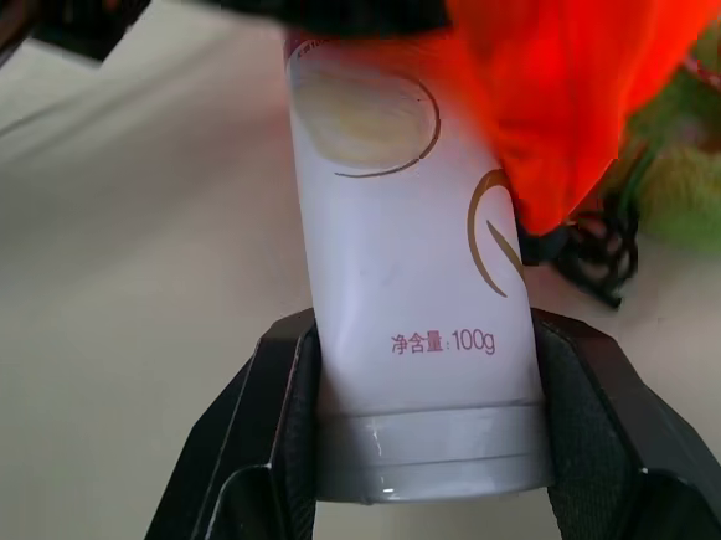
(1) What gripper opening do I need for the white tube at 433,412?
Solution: 37 mm
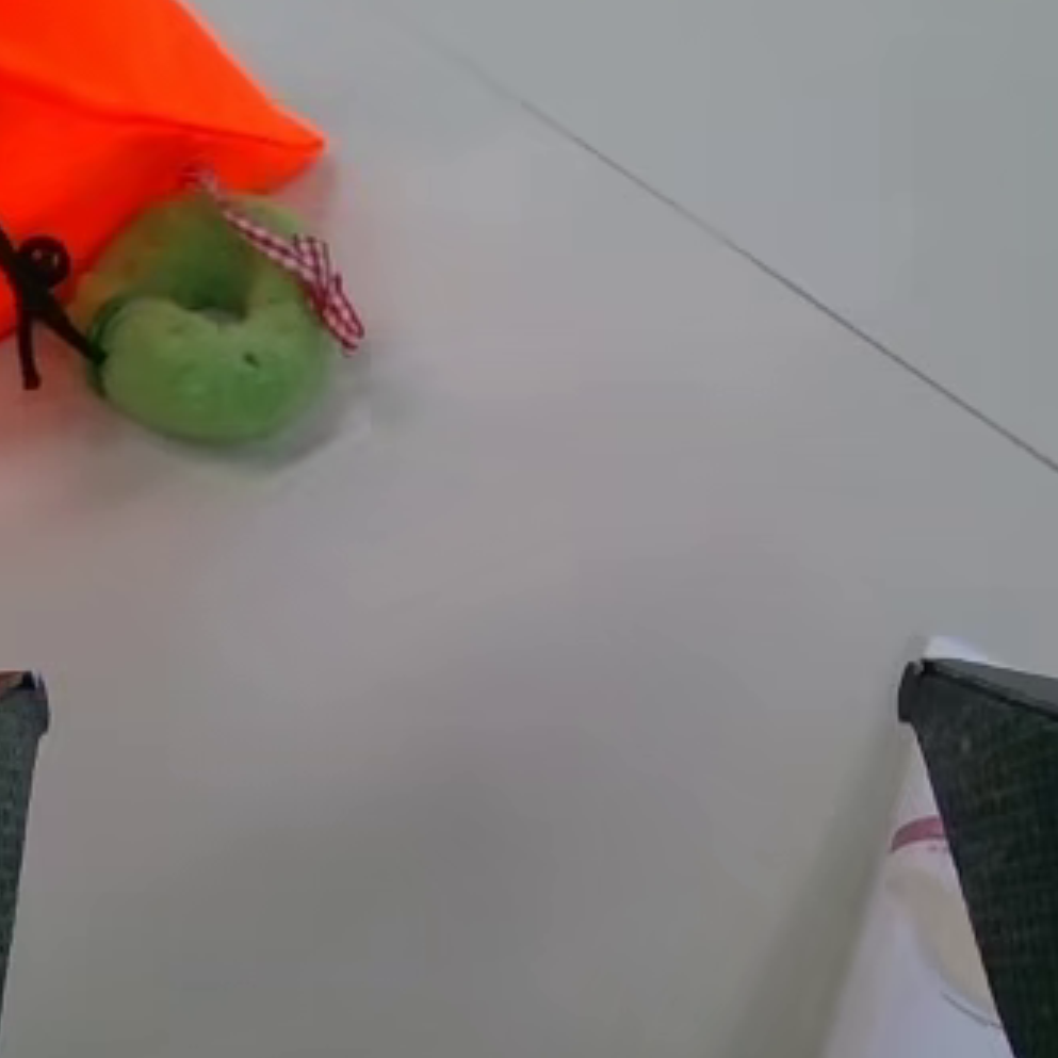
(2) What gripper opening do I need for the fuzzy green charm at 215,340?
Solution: 53 mm
